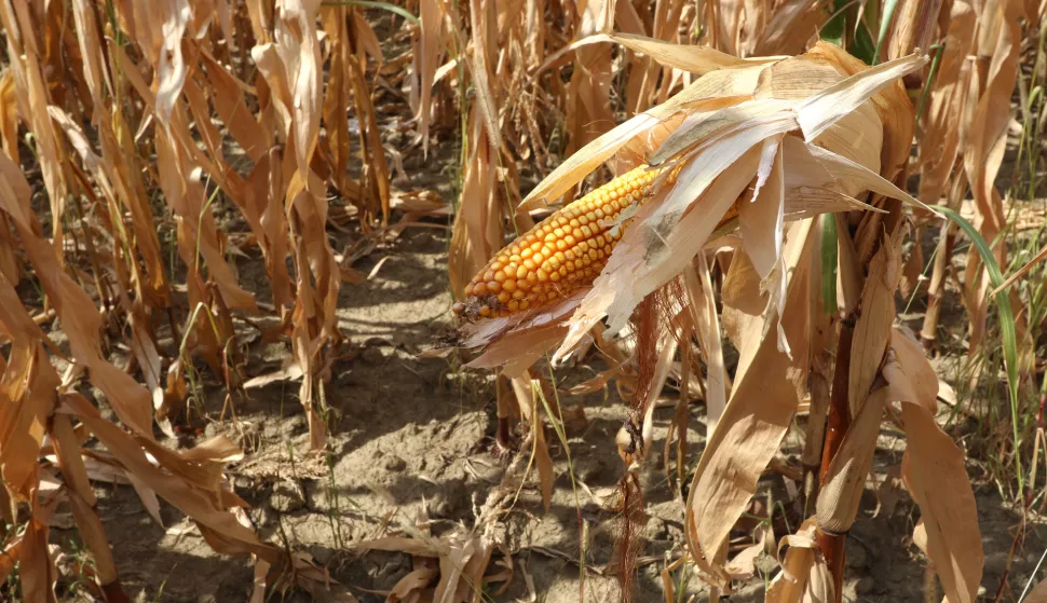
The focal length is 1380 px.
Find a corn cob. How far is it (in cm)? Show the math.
Location: (562, 249)
Edges: (457, 314), (677, 174)
Apparent size = sqrt((677 - 457)^2 + (314 - 174)^2) = 261 px
Real size ≈ 11.9 cm
Distance = focal length * real size / apparent size = 1380 * 11.9 / 261 = 62.9 cm
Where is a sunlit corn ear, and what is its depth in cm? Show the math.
Location: (705, 186)
Edges: (462, 315), (922, 63)
Apparent size = sqrt((922 - 462)^2 + (315 - 63)^2) = 525 px
Real size ≈ 23.2 cm
Distance = focal length * real size / apparent size = 1380 * 23.2 / 525 = 61.0 cm
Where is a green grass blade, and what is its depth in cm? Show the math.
Location: (1003, 324)
Edges: (955, 211), (1022, 498)
Apparent size = sqrt((1022 - 955)^2 + (498 - 211)^2) = 295 px
Real size ≈ 14.6 cm
Distance = focal length * real size / apparent size = 1380 * 14.6 / 295 = 68.3 cm
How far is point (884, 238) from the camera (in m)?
0.677
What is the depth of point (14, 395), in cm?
90.5
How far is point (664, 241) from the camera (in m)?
0.590
